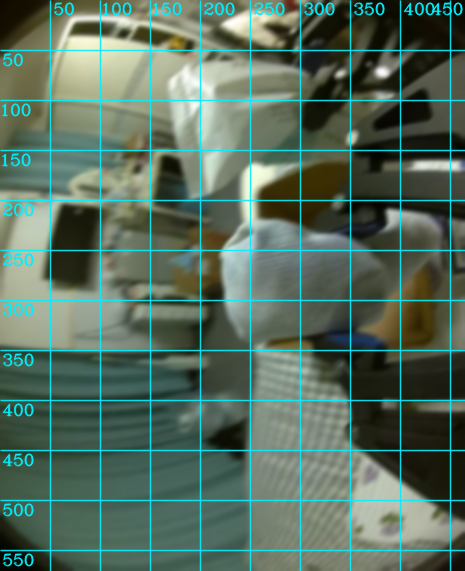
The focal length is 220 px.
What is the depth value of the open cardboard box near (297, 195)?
300 millimetres
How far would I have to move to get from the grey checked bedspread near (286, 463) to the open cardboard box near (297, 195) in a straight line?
463 millimetres
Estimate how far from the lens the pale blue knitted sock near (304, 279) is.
82 millimetres
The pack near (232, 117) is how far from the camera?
93 millimetres
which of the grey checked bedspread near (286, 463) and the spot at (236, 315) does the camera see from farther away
The grey checked bedspread near (286, 463)
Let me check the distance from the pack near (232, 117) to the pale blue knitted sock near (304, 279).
94 millimetres
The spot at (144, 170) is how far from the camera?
1625 millimetres
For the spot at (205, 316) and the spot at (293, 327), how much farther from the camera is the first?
1701 millimetres
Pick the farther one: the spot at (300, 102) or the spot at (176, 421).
The spot at (176, 421)
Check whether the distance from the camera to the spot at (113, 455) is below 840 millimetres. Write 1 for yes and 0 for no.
0
